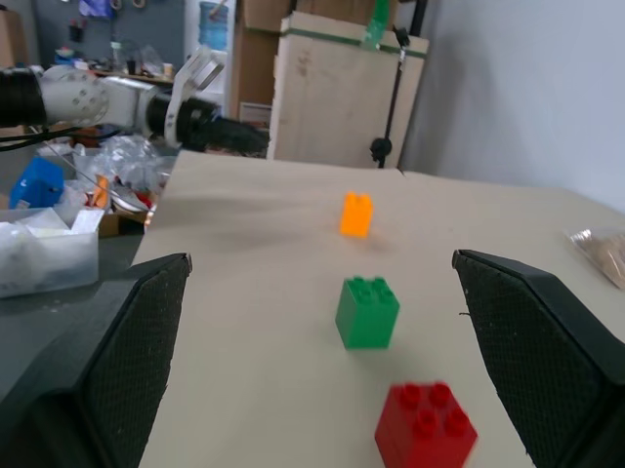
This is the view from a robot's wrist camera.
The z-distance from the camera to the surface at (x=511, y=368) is 7.7cm.
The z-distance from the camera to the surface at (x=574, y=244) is 51.6cm.
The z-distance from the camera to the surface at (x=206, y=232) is 40.2cm.
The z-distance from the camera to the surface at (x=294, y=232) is 43.2cm.
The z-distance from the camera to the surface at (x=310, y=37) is 111.1cm.
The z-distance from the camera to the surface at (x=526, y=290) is 7.3cm.
